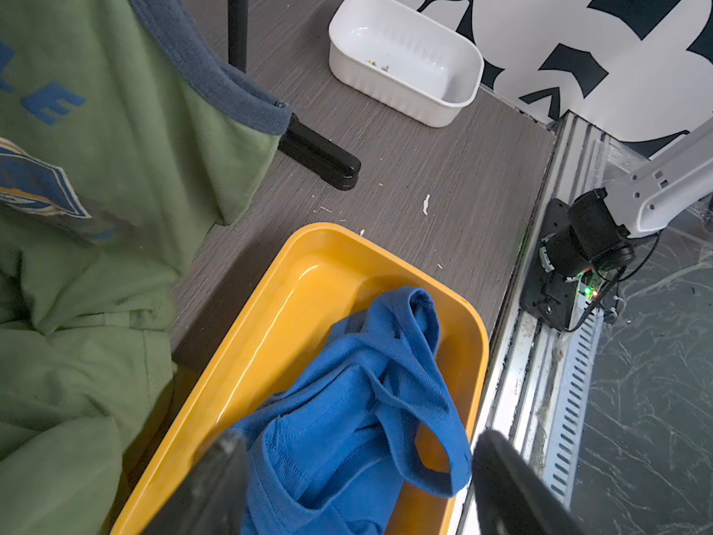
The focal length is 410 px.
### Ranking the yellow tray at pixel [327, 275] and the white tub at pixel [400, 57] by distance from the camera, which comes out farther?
the white tub

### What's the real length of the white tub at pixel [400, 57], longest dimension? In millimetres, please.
258 mm

